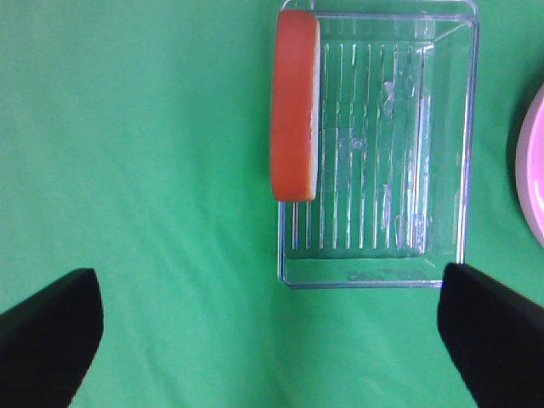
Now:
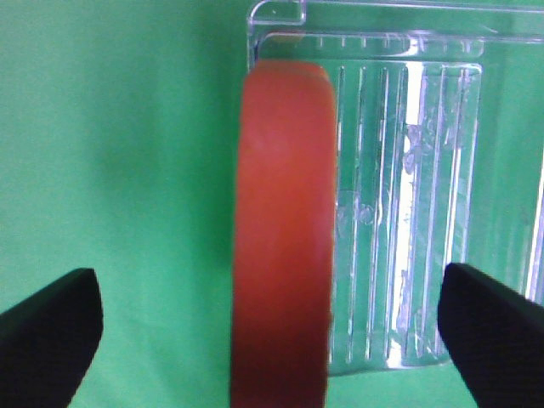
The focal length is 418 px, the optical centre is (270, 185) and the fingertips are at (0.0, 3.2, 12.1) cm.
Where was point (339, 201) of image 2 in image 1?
[339, 135]
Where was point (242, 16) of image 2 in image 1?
[277, 9]
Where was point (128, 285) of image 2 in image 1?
[203, 185]
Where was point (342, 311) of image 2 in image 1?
[342, 212]
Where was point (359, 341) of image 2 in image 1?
[355, 235]
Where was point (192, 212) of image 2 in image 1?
[244, 138]
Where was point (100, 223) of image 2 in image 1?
[187, 142]
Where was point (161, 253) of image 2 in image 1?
[224, 164]
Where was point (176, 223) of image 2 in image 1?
[234, 144]
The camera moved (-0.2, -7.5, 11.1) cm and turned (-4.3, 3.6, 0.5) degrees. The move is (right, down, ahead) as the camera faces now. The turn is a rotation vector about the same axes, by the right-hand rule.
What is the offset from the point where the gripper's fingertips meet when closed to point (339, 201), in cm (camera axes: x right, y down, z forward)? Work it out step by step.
In image 1: (339, 135)
Lens distortion: small
Without the rotation = (339, 135) rotated by (4.3, -3.6, -0.5) degrees = (312, 103)
Shift in y = 103 - 201 = -98 px
Pixels from centre = 103 - 185 = -82 px
Depth = (focal length * move down - pixels from centre * move ahead) / shift = (418 * (-7.5) - (-82) * 11.1) / (-98) = (-3135 - (-910.2)) / (-98) = -2224.8 / (-98) = 22.7 cm
Right of the camera = (x - centre x) * depth / focal length = (339 - 270) * 22.7 / 418 = 3.7 cm
Down from the camera = (y - centre y) * depth / focal length = (201 - 185) * 22.7 / 418 = 0.9 cm
From the fingertips = (right, down, depth) - fingertips = (3.7, 0.9, 22.7) - (0.0, 3.2, 12.1) = (3.7, -2.3, 10.6) cm
Would the fingertips close on that exact spot? no
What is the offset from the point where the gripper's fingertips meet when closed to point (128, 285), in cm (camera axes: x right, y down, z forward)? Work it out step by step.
In image 1: (203, 185)
Lens distortion: small
Without the rotation = (203, 185) rotated by (4.3, -3.6, -0.5) degrees = (175, 154)
Shift in y = 154 - 285 = -131 px
Pixels from centre = 154 - 185 = -31 px
Depth = (focal length * move down - pixels from centre * move ahead) / shift = (418 * (-7.5) - (-31) * 11.1) / (-131) = (-3135 - (-344.1)) / (-131) = -2790.9 / (-131) = 21.3 cm
Right of the camera = (x - centre x) * depth / focal length = (128 - 270) * 21.3 / 418 = -7.2 cm
Down from the camera = (y - centre y) * depth / focal length = (285 - 185) * 21.3 / 418 = 5.1 cm
From the fingertips = (right, down, depth) - fingertips = (-7.2, 5.1, 21.3) - (0.0, 3.2, 12.1) = (-7.2, 1.9, 9.2) cm
Would the fingertips close on that exact spot? no
